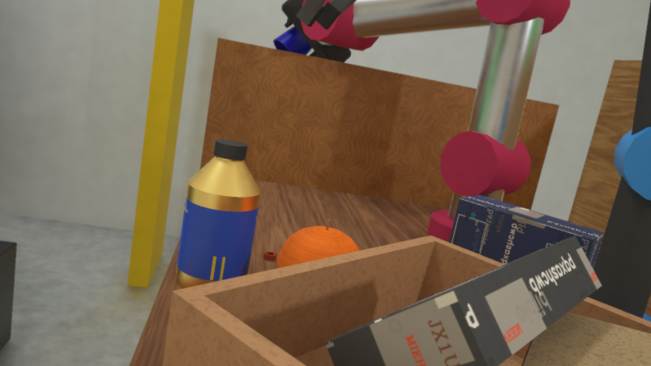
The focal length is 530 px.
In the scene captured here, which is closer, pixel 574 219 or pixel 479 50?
pixel 574 219

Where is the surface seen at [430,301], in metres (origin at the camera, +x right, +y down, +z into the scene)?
(0.049, 0.055, 0.245)

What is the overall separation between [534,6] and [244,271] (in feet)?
1.69

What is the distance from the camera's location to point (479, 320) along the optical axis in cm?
23.9

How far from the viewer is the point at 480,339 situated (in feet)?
0.76

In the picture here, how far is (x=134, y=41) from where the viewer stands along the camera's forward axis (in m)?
2.52

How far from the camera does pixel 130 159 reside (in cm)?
264.4

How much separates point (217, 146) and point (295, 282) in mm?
167

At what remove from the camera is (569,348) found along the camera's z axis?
1.030 ft

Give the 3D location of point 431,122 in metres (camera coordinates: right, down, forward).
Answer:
(0.202, -0.115, 1.003)

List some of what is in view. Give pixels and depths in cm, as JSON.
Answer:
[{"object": "box", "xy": [466, 323], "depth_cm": 23.4}, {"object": "bottle", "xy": [218, 219], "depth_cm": 47.6}]

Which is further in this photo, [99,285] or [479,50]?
[479,50]

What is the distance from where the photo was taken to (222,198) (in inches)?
18.60

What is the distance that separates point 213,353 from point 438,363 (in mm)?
125

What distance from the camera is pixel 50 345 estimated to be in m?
1.65

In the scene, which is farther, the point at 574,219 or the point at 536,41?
the point at 574,219

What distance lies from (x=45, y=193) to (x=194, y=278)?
2.49 meters

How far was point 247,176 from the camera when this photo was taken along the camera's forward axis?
0.49 meters
